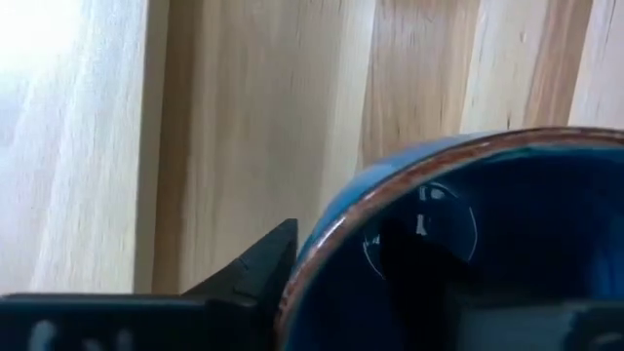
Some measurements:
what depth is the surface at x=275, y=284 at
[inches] 2.7 inches.
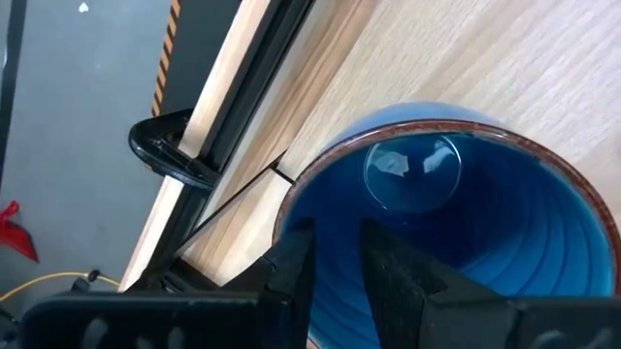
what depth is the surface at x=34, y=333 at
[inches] 1.4 inches.
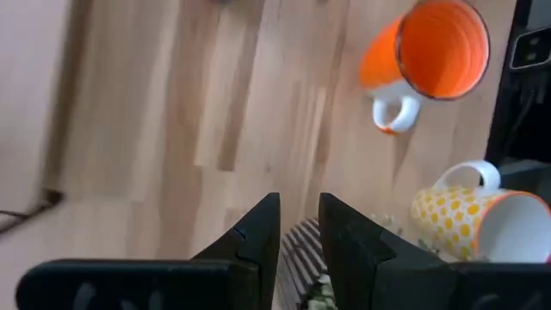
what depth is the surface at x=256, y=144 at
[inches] 12.3 inches.
